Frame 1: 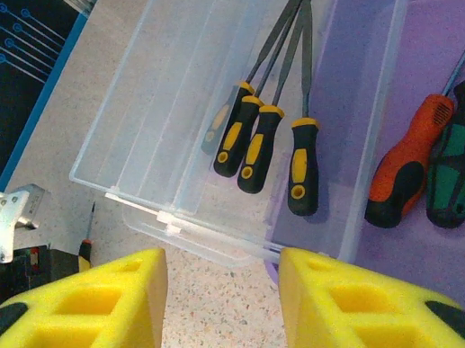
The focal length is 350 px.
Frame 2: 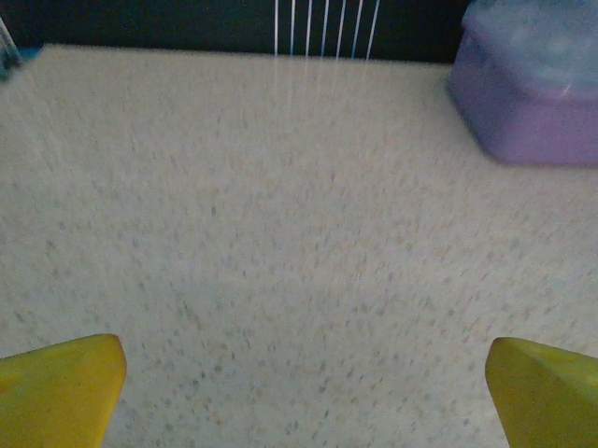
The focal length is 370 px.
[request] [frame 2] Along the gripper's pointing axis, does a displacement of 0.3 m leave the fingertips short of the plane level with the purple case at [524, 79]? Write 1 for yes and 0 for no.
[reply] 0
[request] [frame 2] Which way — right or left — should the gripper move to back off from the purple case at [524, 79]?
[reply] left
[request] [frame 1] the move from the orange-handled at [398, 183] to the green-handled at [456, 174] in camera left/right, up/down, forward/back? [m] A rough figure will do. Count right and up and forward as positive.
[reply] (0.03, 0.01, -0.02)
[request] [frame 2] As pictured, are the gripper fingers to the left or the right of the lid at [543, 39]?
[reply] left
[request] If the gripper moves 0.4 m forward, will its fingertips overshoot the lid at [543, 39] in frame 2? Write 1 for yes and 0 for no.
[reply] 1
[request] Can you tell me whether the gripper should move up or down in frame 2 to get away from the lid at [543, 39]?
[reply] down
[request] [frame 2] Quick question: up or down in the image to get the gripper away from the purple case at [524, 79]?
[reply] down
